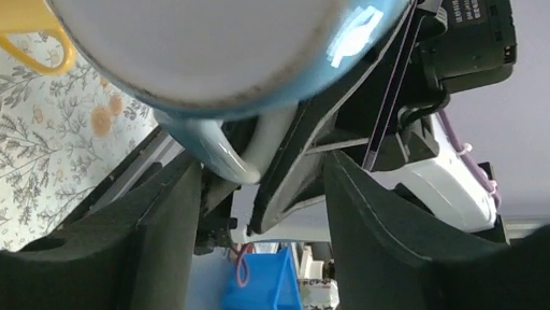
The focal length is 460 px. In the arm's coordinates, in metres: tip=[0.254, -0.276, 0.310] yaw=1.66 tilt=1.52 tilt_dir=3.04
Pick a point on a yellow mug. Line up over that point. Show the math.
Yellow mug: at (2, 10)
Spot straight below the gripper: (244, 155)
Error right in the image ~ 0.085 m, after correcting for the viewing angle (in raw pixels, the point is left of the landing spot)
Error up in the image ~ 0.172 m
Image right, in the arm's axes = (cos(yaw), sin(yaw)) = (cos(1.66), sin(1.66)) = (-0.089, 0.996)
Image up, in the arm's axes = (-sin(yaw), cos(yaw)) = (-0.996, -0.089)
Move = error right * image right + error up * image up = 0.085 * (-0.089, 0.996) + 0.172 * (-0.996, -0.089) = (-0.179, 0.069) m
New position = tip + move = (0.254, -0.276) + (-0.179, 0.069) = (0.075, -0.207) m
Distance to move = sqrt((-0.179)**2 + 0.069**2) = 0.192 m
Lined up before the move (within 0.02 m)? 0.192 >= 0.02, so no
